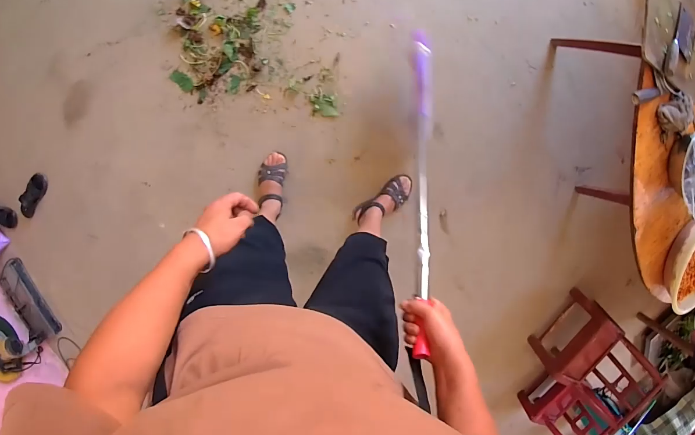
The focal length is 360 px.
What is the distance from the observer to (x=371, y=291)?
69.6 centimetres

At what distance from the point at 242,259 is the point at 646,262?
1.026m

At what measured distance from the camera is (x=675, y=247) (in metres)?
0.682

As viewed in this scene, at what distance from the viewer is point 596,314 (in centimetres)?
129.2

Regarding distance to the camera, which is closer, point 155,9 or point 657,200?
point 657,200

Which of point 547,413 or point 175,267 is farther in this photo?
point 547,413

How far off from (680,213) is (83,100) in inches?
80.69

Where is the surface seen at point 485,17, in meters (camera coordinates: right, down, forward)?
(0.483, -0.695, 1.043)

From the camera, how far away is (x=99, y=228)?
1.244 meters

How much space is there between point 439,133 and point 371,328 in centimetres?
80.8

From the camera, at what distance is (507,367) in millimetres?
1582

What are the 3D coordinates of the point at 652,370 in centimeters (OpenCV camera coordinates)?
(137.7, 72.3, 106.4)

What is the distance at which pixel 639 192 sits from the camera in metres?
0.641

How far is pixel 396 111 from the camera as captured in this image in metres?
1.156

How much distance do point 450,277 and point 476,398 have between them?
3.274 feet

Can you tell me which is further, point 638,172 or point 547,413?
point 547,413

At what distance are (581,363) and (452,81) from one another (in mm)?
1393

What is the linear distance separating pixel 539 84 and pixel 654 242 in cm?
75.4

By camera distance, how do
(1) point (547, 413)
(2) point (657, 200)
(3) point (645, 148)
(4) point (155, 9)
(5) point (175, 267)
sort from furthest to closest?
(1) point (547, 413), (4) point (155, 9), (2) point (657, 200), (3) point (645, 148), (5) point (175, 267)

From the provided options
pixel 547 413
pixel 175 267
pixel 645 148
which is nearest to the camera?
pixel 175 267

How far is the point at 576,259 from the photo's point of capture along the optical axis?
1.426 meters

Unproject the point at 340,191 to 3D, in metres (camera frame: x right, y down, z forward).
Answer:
(-0.025, -0.091, 1.234)

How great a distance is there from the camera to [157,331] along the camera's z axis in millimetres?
338
